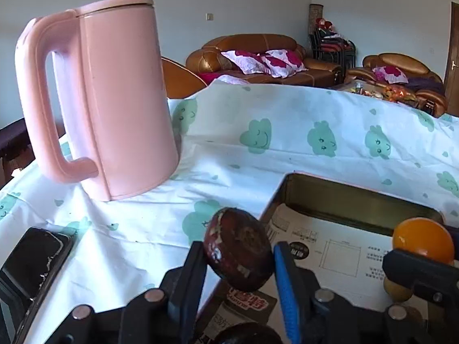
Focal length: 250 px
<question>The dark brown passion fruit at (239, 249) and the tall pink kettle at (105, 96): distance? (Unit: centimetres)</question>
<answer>19.6 cm</answer>
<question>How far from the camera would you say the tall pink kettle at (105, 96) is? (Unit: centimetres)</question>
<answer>20.0 cm</answer>
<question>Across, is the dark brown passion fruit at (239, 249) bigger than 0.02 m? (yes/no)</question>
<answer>Yes</answer>
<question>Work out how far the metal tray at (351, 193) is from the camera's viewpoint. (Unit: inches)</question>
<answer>7.8 in</answer>
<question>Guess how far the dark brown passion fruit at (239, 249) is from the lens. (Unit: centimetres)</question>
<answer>10.7 cm</answer>
